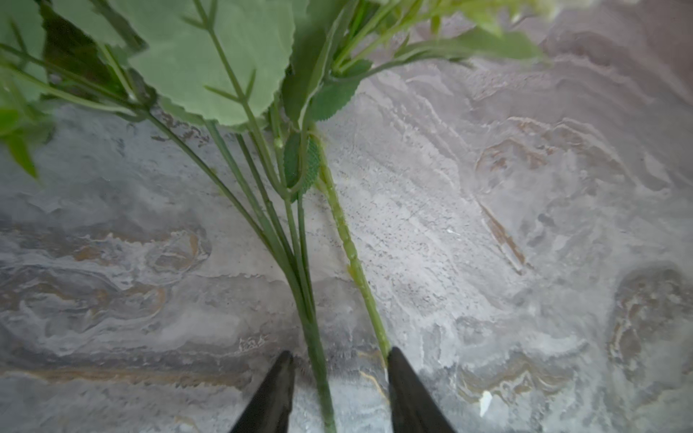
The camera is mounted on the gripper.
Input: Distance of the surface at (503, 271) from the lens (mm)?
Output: It's about 159 millimetres away.
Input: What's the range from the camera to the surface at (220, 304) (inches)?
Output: That's 4.7 inches.
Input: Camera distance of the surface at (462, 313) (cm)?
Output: That's 14.7 centimetres.
